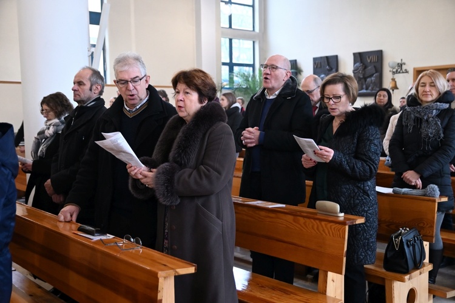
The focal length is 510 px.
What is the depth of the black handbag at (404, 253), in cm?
304.5
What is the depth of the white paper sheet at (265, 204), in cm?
303.3
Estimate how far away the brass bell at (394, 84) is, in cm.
1214.1
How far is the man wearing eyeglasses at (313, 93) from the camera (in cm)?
446.5
